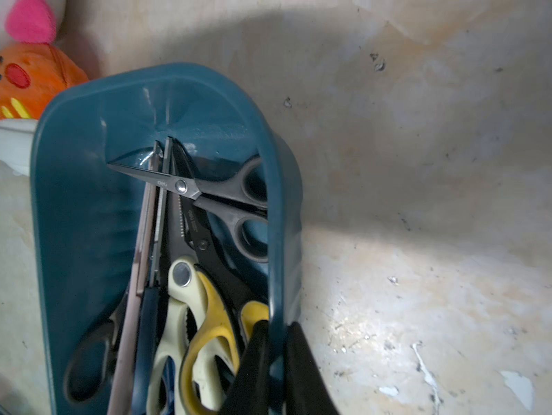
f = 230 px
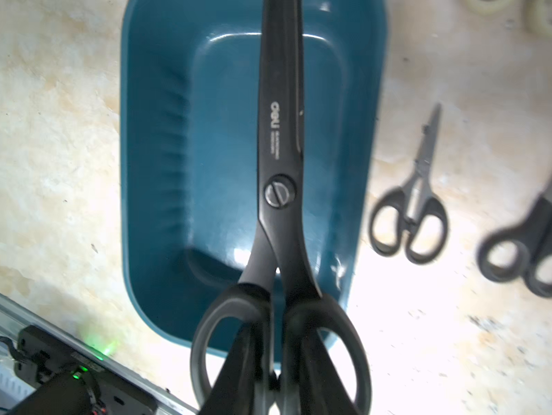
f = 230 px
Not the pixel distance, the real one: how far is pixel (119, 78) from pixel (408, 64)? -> 25.4 cm
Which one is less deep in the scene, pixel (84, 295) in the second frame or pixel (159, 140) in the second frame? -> pixel (159, 140) in the second frame
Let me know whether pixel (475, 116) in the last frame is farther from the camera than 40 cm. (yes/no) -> no
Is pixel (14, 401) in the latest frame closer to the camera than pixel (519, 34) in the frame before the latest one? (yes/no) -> no
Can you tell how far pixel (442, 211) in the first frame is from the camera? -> 12.8 cm
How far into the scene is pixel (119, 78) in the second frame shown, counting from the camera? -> 21.5 cm
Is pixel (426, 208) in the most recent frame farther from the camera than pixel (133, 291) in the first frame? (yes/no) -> yes
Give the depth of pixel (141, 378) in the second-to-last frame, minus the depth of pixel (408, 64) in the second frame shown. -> -4.6 cm
